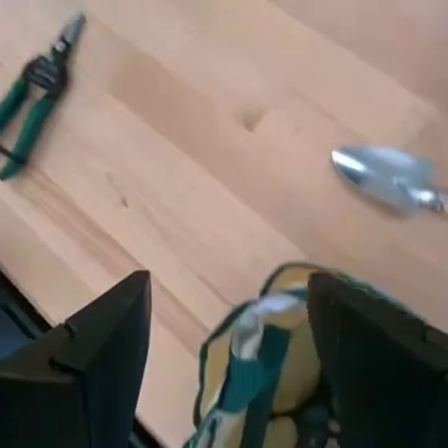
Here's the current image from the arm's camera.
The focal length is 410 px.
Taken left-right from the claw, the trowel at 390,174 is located 0.128 m right.
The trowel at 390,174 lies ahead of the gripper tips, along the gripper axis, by 0.186 m.
